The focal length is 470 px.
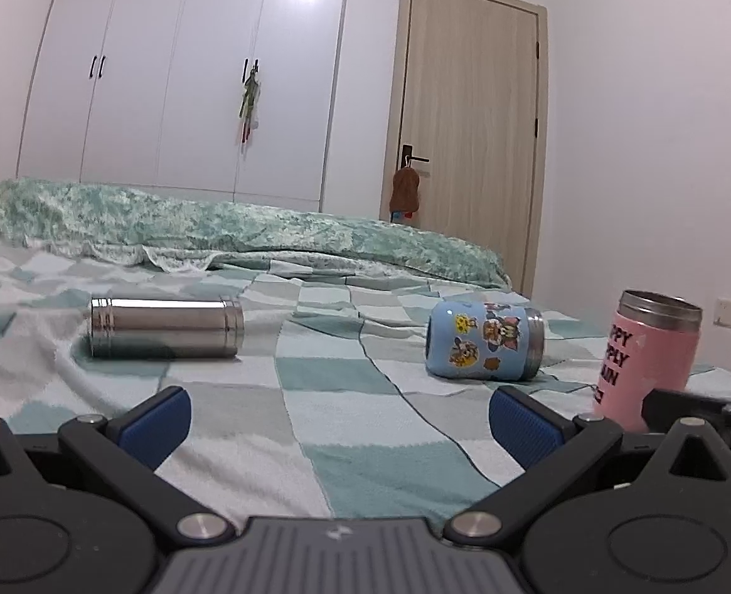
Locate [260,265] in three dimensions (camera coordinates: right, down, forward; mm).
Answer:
(-235, -71, 1037)

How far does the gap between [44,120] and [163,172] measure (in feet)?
2.572

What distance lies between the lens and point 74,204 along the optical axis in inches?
43.53

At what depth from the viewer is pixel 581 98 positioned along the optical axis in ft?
6.878

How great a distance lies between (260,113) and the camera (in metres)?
2.131

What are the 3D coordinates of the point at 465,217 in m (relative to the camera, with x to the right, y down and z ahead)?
(0.524, -0.407, 2.387)

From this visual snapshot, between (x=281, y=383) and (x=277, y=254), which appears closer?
(x=281, y=383)

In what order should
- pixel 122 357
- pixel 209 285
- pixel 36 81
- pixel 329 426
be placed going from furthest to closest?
pixel 36 81
pixel 209 285
pixel 122 357
pixel 329 426

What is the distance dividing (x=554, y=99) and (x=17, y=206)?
2.581 m

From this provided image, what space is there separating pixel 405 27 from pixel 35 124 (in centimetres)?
205.6

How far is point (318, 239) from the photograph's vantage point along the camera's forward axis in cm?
112.7

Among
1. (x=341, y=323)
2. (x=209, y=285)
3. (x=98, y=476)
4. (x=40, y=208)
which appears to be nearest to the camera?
(x=98, y=476)

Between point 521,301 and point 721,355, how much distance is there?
0.966 meters

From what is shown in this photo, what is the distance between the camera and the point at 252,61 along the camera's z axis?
2.082 metres

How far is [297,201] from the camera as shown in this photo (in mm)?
2228

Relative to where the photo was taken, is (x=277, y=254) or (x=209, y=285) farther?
(x=277, y=254)

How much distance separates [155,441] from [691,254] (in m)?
1.838

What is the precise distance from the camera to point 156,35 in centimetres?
196.8

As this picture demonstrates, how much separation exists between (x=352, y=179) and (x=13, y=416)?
2.146 metres

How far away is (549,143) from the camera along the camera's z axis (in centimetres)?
240.3

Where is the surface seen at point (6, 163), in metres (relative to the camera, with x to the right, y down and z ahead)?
(-1.830, -0.667, 1.815)

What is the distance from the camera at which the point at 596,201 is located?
201.3cm

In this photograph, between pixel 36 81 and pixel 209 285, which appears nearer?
pixel 209 285
